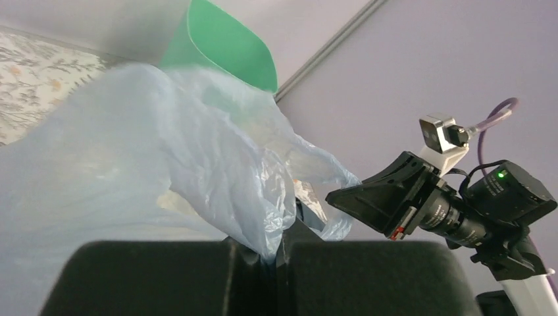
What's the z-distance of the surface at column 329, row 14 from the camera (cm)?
Approx. 85.6 cm.
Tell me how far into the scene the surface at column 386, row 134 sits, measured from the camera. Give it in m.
Approx. 0.884 m.
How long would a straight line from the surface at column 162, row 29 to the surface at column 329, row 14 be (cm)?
Approx. 48.8 cm.
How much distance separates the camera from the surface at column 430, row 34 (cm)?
Approx. 80.0 cm.
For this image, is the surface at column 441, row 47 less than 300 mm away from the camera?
No.
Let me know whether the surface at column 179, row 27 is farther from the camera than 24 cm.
Yes.
